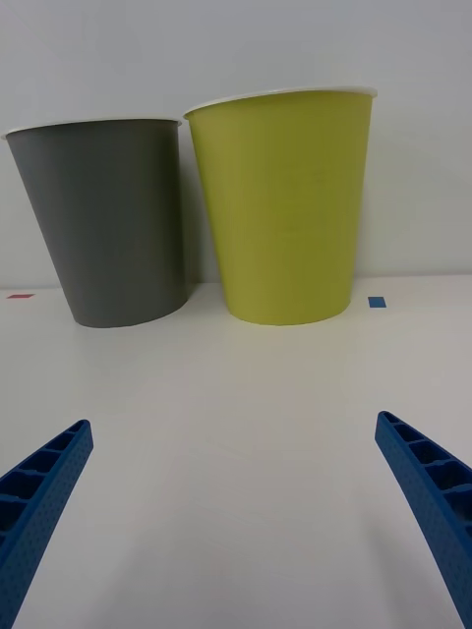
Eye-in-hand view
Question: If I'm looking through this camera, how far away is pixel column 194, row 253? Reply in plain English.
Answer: The depth is 0.603 m.

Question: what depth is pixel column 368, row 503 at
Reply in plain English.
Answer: Close to 0.207 m.

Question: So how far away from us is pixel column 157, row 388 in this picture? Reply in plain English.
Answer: The depth is 0.336 m.

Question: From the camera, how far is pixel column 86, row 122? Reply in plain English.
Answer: About 0.373 m from the camera.

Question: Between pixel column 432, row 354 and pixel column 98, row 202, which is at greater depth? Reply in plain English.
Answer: The farther one is pixel column 98, row 202.

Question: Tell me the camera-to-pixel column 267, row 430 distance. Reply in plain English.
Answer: Approximately 0.271 m.

